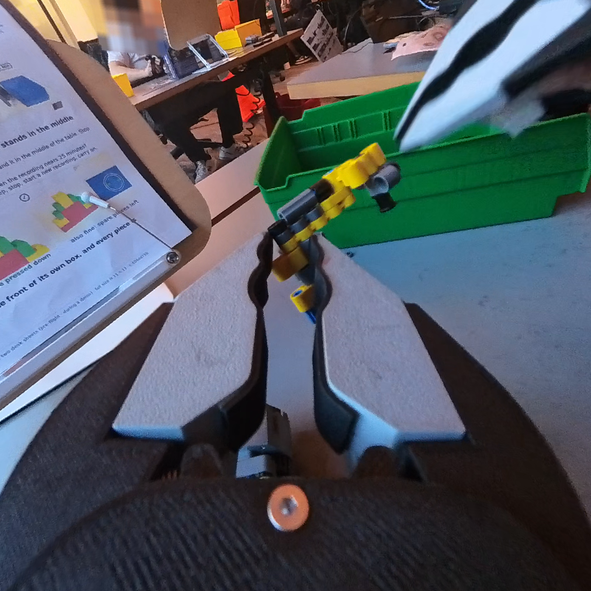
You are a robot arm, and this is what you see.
Is the point at (588, 292) nearer the camera than the point at (391, 413), or is it the reverse? Answer in JSON.
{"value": "point at (391, 413)"}
Which sits further from the lens, the point at (513, 85) or the point at (563, 385)? Answer in JSON.
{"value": "point at (563, 385)"}
What's the as-the-crow-flies distance from the point at (217, 90) to the point at (563, 385)? Measure in cm. Answer in JSON.
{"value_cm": 205.0}
What's the 3D distance the point at (180, 142) to the point at (391, 413)? Measure in cm. Answer in JSON.
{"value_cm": 258.6}
